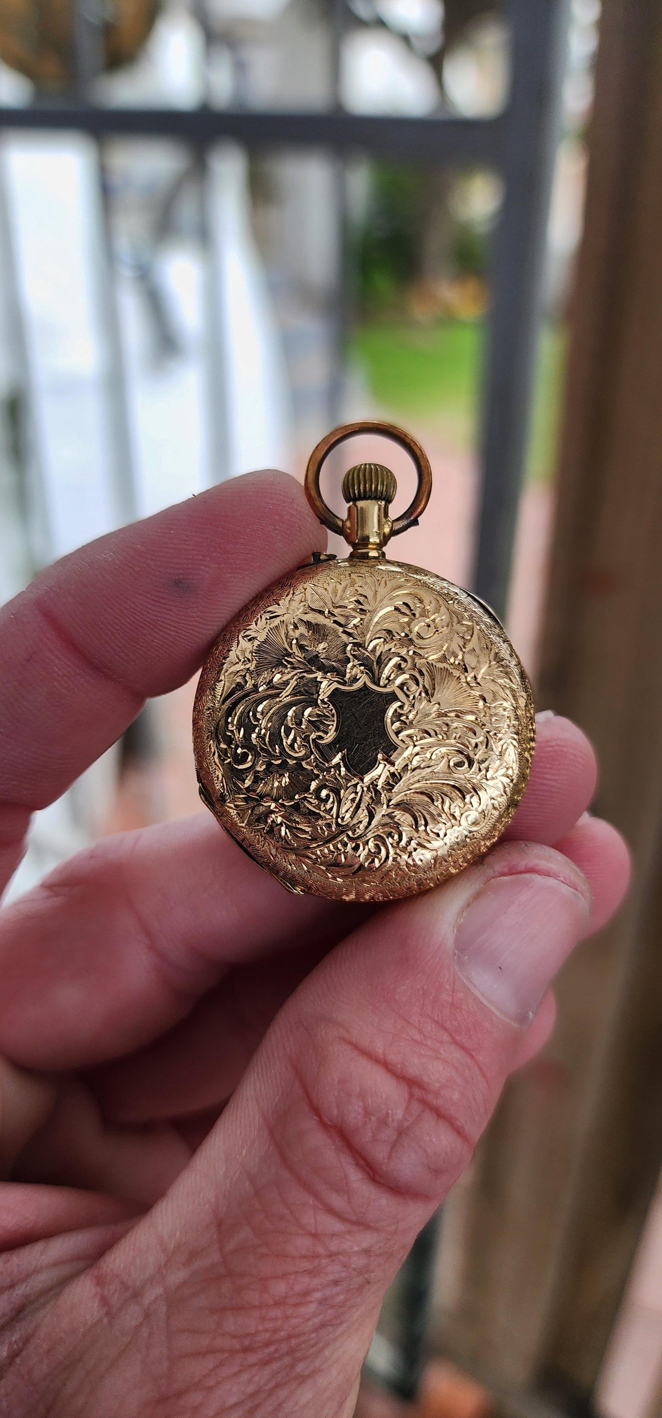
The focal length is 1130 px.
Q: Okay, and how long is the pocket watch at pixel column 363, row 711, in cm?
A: 4.6 centimeters
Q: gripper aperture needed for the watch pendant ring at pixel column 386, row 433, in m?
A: 0.013 meters
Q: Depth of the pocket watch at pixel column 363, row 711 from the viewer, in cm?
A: 10.8 centimeters
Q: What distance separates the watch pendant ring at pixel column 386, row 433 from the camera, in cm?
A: 11.9 centimeters
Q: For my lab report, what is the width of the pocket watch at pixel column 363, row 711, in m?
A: 0.033 meters
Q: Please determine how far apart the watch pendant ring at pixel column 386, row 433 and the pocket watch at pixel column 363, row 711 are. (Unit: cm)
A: 3.1 centimeters
